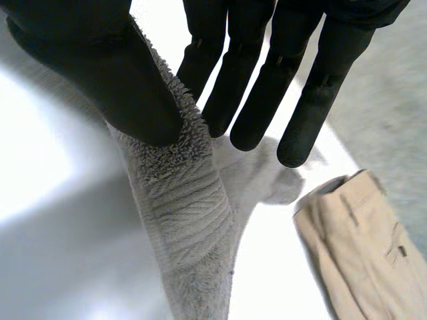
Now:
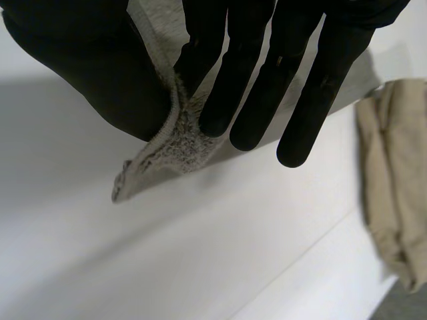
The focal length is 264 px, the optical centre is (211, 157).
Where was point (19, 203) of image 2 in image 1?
out of view
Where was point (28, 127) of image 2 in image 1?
out of view
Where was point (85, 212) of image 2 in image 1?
out of view
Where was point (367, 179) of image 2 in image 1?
[327, 289]
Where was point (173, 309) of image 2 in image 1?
out of view
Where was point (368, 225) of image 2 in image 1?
out of view
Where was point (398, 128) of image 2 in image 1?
[335, 236]
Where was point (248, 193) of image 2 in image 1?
out of view
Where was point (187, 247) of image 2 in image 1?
out of view
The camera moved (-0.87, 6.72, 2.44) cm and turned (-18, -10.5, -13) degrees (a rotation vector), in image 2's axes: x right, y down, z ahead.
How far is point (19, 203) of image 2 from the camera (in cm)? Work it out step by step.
Same point in image 1: out of view, so can't triangulate
Depth by eye ~ 15.3 cm
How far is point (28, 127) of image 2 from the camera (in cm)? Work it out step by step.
Same point in image 1: out of view, so can't triangulate
Depth by eye ~ 15.4 cm
